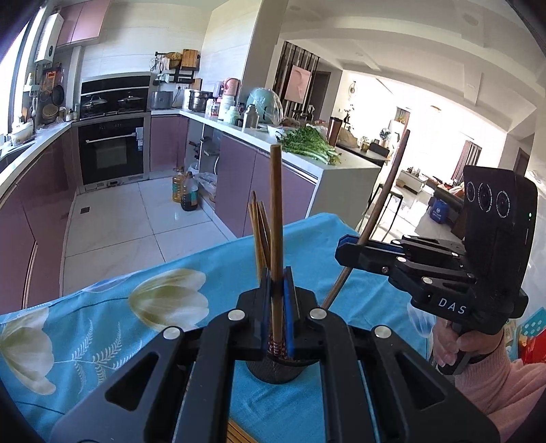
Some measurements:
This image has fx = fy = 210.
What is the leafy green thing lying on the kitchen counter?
It is a bunch of leafy greens or herbs.
What's the length of the vector from the point at (413,174) to the dark holder cup at pixel (273,370)? In centimeters, please.
515.0
The point at (360,297) or the point at (393,249): which one is farther away from the camera?
point at (360,297)
Which one is more distant from the lens: the point at (350,339) or the dark holder cup at pixel (273,370)?
dark holder cup at pixel (273,370)
I want to know how far the point at (413,174) is from the camera. In centimeters, please.
403.1
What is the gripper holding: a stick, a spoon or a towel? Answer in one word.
Stick
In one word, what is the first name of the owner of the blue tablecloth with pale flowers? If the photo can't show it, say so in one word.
Unknown
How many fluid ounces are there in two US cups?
16 fluid ounces
